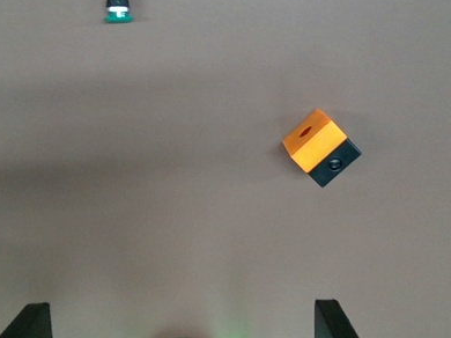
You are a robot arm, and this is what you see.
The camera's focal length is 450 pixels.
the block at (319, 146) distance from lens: 58.8 cm
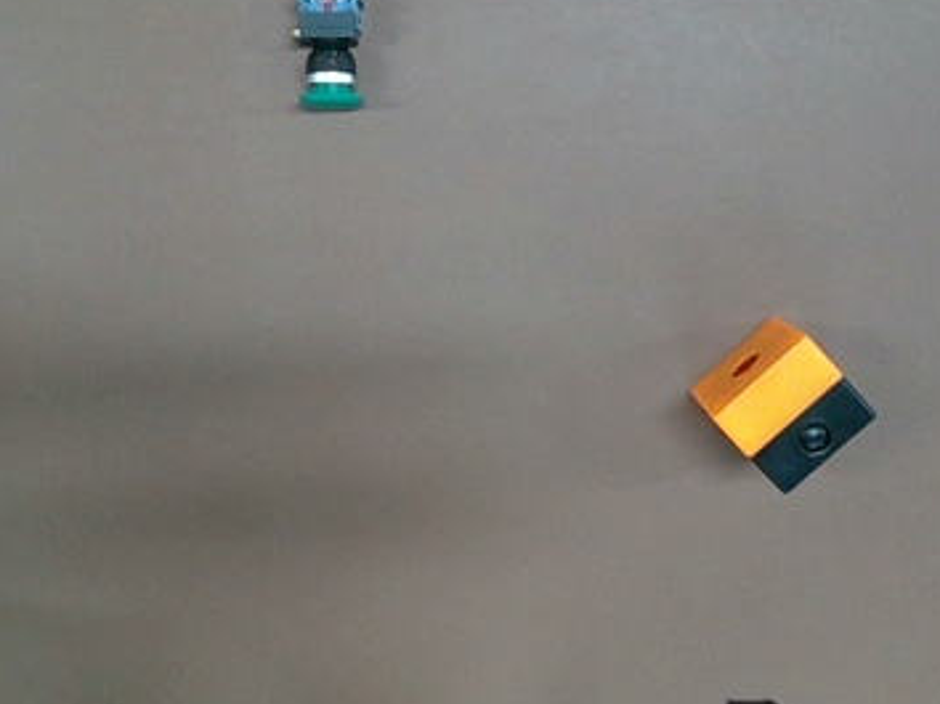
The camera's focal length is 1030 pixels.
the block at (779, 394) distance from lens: 58.5 cm
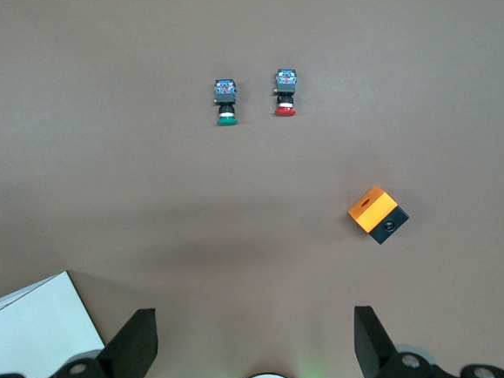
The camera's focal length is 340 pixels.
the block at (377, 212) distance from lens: 58.4 cm
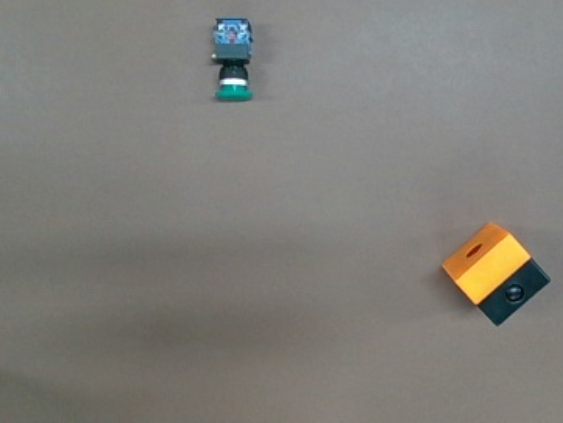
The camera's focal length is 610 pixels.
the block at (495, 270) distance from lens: 58.9 cm
